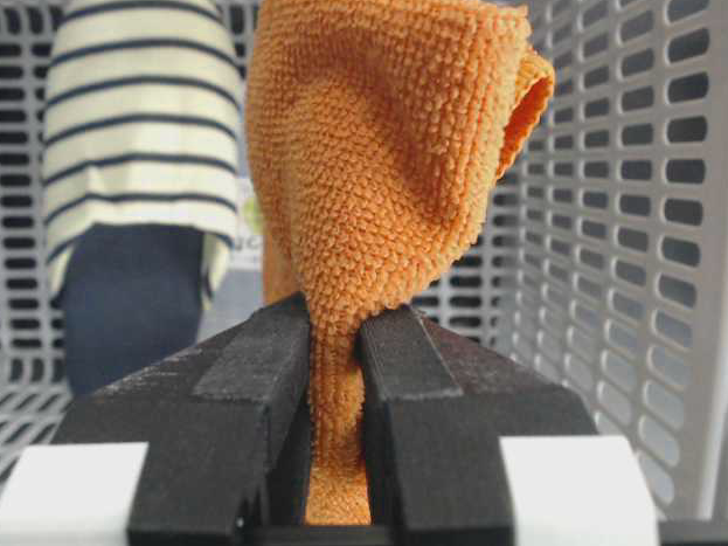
1. depth check: the point at (189, 57) beyond the point at (699, 382)? Return JSON.
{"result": true}
2. depth check: the point at (209, 281) vs the point at (23, 384), which is farther
Return JSON.
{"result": "point at (23, 384)"}
3. Let me know the depth of the point at (103, 302). Measure in centimetres. Return JSON.
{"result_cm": 38.9}
4. Kindly provide the distance between the point at (123, 316) and the point at (189, 57). Measure in centimetres. Return JSON.
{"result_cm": 13.8}
5. What's the distance to the point at (123, 316) from the camera position? Measure in centimetres. Return JSON.
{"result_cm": 39.0}
6. Please determine how far apart the point at (151, 313) and the point at (103, 302) are. Measure in centimetres. Return JSON.
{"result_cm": 2.5}
7. From where this photo was taken, how far away is the point at (151, 313)? Measure in centimetres. Return JSON.
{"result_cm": 39.2}
